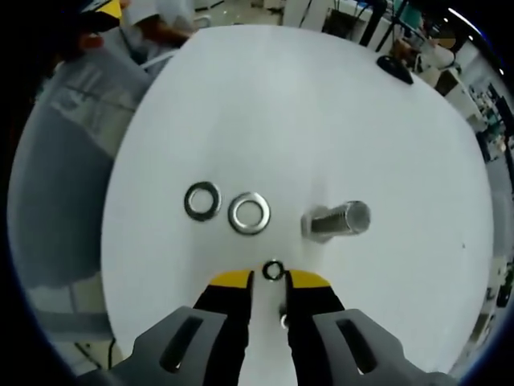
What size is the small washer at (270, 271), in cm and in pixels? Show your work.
Actual span ≈ 1.8 cm
Opposite edges: (262, 274), (284, 267)
Span in the image = √((284 - 262)² + (274 - 267)²) = 23 px
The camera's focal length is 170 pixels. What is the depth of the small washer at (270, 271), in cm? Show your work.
Depth = focal length · actual span / span in the image = 170 · 1.8 / 23 = 13.3 cm
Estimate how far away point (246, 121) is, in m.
0.16
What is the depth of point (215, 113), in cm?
16.1
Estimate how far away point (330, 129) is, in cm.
15.9
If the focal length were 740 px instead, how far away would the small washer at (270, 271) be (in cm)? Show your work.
Depth = focal length · actual span / span in the image = 740 · 1.8 / 23 = 57.9 cm
